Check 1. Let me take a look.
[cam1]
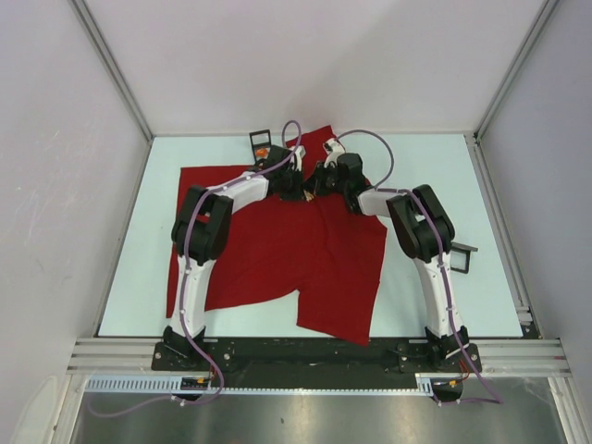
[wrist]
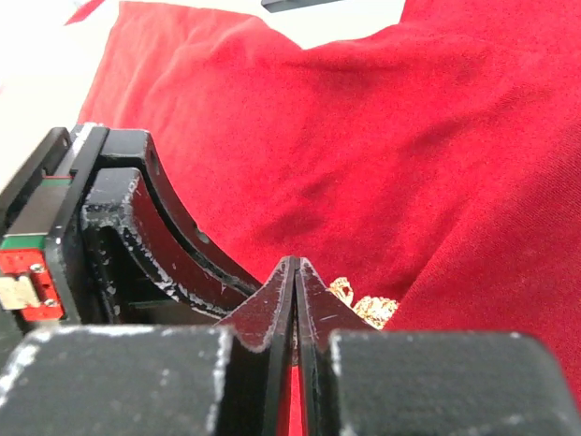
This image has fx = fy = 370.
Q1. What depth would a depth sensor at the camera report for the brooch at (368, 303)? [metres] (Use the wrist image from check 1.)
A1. 0.162 meters

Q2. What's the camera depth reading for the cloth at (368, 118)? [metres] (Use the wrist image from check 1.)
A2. 0.185 meters

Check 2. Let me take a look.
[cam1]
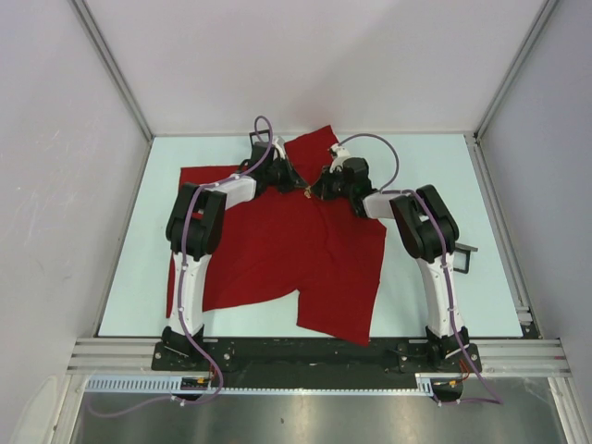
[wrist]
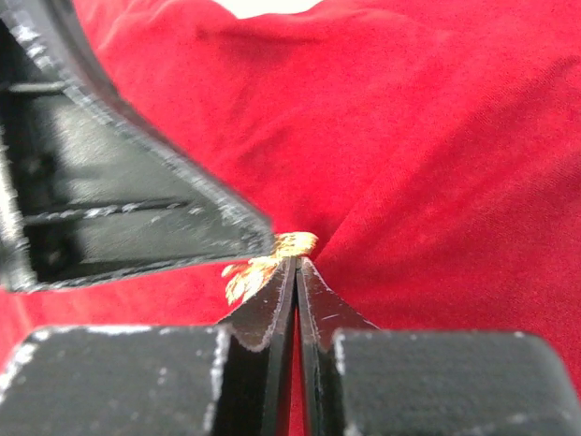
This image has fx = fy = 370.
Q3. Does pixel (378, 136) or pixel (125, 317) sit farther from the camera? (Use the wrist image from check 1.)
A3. pixel (378, 136)

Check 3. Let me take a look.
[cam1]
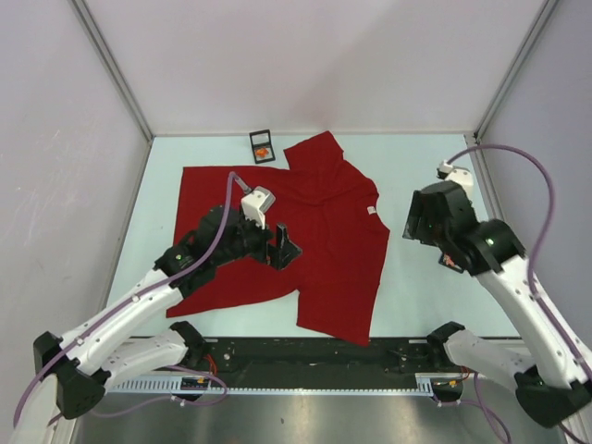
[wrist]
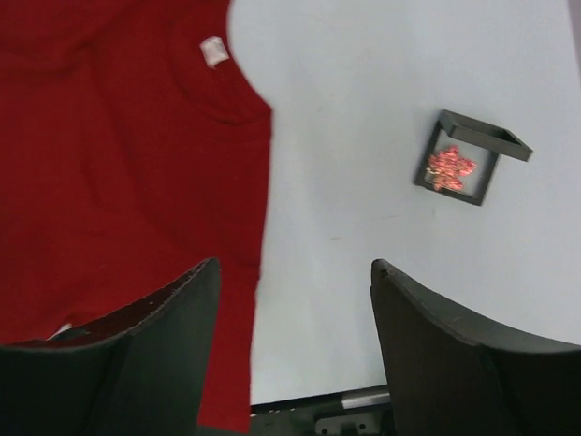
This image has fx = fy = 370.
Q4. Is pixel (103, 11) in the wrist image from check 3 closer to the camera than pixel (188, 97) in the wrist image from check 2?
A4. no

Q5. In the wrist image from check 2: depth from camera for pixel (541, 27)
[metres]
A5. 0.133 meters

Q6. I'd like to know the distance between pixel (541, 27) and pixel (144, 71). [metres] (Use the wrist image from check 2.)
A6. 0.240 meters

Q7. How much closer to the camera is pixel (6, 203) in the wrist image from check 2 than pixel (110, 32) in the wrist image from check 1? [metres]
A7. 0.304 meters

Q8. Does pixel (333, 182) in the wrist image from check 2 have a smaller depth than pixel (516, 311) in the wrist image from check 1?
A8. no

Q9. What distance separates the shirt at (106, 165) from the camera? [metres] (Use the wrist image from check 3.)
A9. 0.393 meters

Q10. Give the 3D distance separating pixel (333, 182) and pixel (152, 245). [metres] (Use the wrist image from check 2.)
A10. 0.082 meters

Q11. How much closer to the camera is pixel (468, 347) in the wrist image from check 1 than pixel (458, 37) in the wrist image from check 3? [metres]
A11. 0.324 meters

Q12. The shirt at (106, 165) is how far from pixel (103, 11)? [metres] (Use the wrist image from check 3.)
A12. 0.158 meters

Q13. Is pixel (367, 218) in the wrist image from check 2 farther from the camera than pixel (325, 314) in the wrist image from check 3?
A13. no

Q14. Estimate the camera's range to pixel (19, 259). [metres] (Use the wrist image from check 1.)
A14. 0.074 meters

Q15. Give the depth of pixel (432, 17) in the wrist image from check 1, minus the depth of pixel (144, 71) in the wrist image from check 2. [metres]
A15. -0.092 meters

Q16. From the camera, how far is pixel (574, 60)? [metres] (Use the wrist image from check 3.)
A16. 0.348 meters

